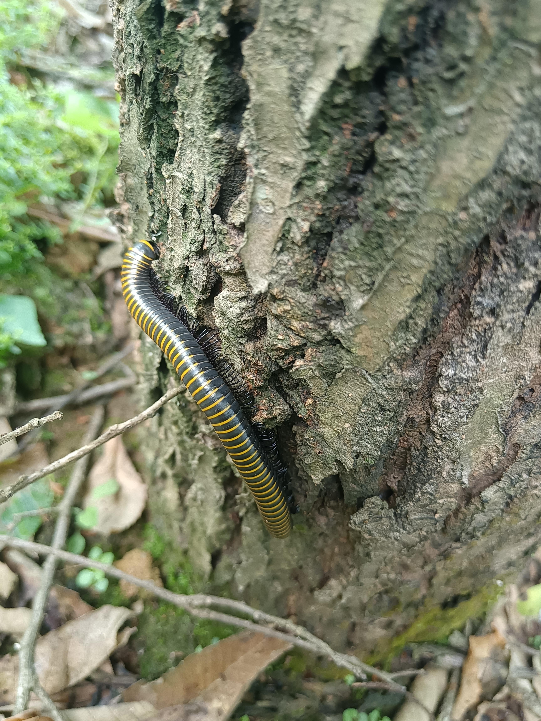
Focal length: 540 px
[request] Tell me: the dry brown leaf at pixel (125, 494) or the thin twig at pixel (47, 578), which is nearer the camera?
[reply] Going with the thin twig.
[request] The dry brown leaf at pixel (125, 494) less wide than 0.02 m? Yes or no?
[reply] No
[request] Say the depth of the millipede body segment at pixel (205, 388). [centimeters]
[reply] It's 17.6 cm away.
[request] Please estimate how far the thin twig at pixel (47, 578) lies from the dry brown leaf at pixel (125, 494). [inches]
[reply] They're about 2.3 in apart.
